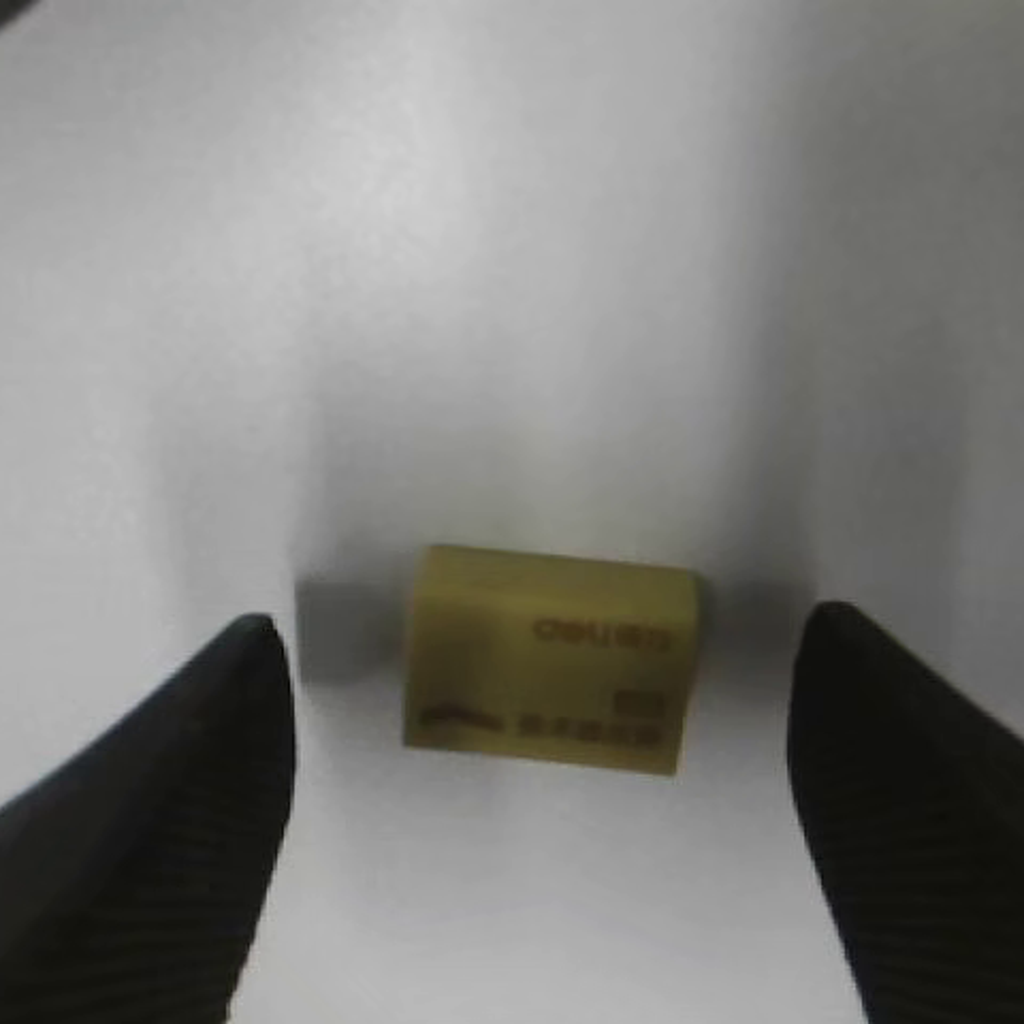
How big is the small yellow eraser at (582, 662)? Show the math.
Real span: about 3.2 cm
Endpoints: (403, 642), (693, 675)
Span in pixels = sqrt((693 - 403)^2 + (675 - 642)^2) = 292 px
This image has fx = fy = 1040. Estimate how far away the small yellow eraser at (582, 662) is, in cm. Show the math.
Distance from the camera = focal length * real span / span in pixels = 1040 * 3.2 / 292 = 11.4 cm
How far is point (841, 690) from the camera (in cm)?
10.4
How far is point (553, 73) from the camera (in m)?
0.099
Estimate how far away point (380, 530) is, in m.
0.118
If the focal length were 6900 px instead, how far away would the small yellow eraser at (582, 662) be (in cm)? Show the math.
Distance from the camera = focal length * real span / span in pixels = 6900 * 3.2 / 292 = 75.6 cm
